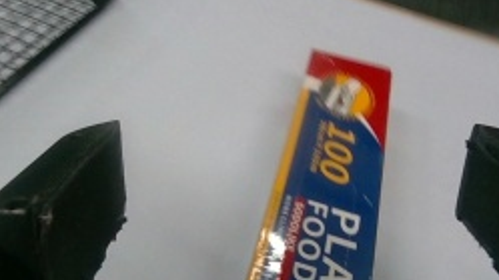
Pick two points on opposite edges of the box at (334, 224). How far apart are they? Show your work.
True size ≈ 5.2 cm
Edge pixels: (268, 207), (376, 236)
Apparent size = √((376 − 268)² + (236 − 207)²) = 112 px
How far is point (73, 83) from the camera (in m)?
0.32
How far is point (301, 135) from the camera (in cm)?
23.7
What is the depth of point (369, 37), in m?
0.38
